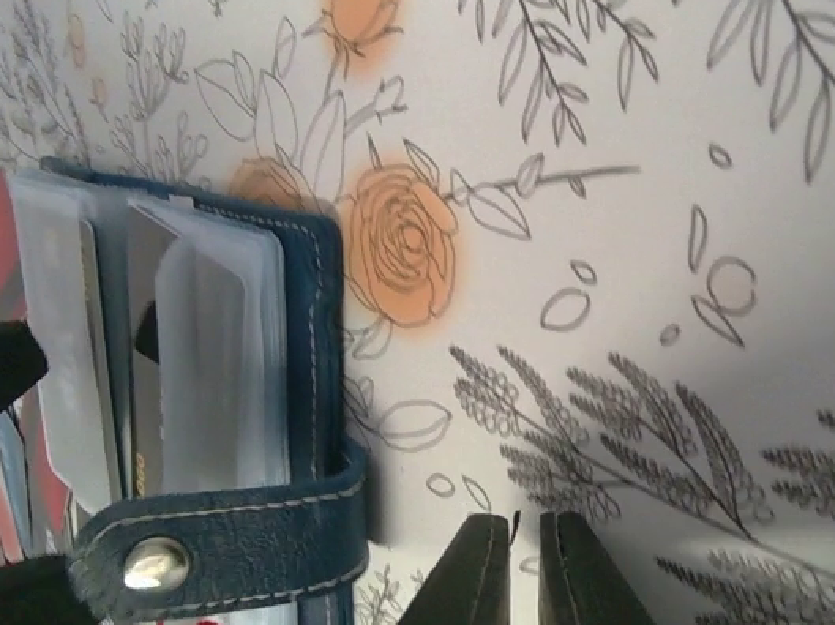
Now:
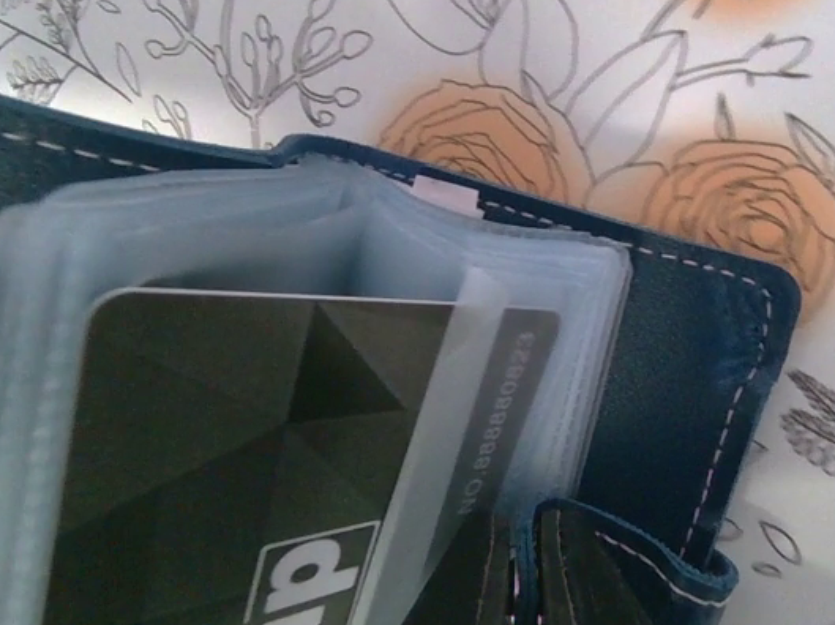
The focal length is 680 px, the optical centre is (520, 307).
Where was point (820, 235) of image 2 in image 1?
[440, 232]
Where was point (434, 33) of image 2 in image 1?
[232, 127]
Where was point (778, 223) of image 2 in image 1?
[417, 227]
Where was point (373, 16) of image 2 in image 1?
[205, 123]
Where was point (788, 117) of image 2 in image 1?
[404, 142]
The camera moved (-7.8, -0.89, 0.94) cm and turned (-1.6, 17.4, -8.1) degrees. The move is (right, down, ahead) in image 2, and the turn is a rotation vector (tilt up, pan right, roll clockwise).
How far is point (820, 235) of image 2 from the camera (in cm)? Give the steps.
Same point in image 1: (440, 232)
Lens distortion: small
With the camera's turn undone = (440, 232) rotated by (1.6, -17.4, 8.1) degrees = (230, 178)
Shift in x = 230 - 820 = -590 px
Pixels from centre = 230 - 520 = -290 px
Depth = (focal length * move right - pixels from centre * move ahead) / shift = (680 * (-7.8) - (-290) * 0.94) / (-590) = (-5304 - (-272.6)) / (-590) = -5031.4 / (-590) = 8.5 cm
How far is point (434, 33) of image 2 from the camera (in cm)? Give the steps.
Same point in image 1: (232, 127)
Lens distortion: small
With the camera's turn undone = (232, 127) rotated by (1.6, -17.4, 8.1) degrees = (-22, 4)
Shift in x = -22 - 434 = -456 px
Pixels from centre = -22 - 520 = -542 px
Depth = (focal length * move right - pixels from centre * move ahead) / shift = (680 * (-7.8) - (-542) * 0.94) / (-456) = (-5304 - (-509.48)) / (-456) = -4794.52 / (-456) = 10.5 cm
